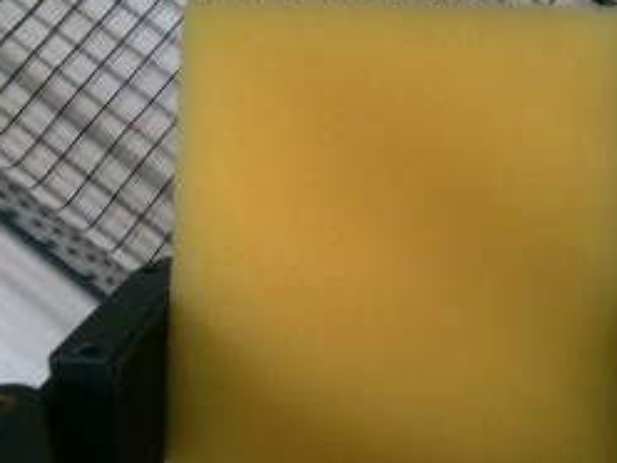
[INFO] distance from camera to pixel (573, 158): 7.2cm
[INFO] estimated depth of pixel (593, 140): 7.3cm
[INFO] depth of pixel (503, 60): 7.3cm
[INFO] pixel (526, 80) z-depth: 7.3cm
[INFO] depth reading for pixel (421, 23): 7.3cm
[INFO] pixel (240, 200) distance to camera: 7.4cm
[INFO] pixel (496, 105) depth estimate: 7.3cm
